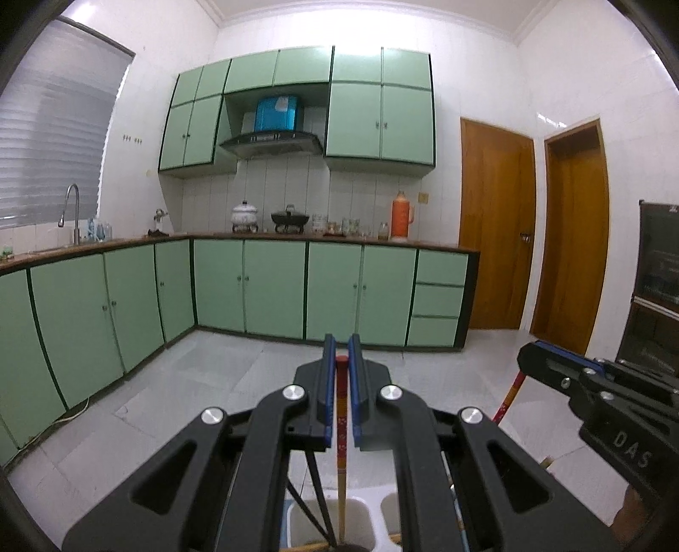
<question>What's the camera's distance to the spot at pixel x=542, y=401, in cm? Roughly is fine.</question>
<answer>107 cm</answer>
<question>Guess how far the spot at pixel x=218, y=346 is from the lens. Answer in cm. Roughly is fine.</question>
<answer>170 cm</answer>
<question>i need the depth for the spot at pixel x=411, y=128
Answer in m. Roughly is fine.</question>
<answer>1.59 m</answer>
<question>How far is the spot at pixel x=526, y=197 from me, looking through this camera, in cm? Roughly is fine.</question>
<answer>202 cm</answer>
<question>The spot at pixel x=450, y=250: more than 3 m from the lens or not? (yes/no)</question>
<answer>No</answer>
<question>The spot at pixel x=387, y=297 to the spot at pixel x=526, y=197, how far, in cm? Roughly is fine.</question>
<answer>182 cm</answer>
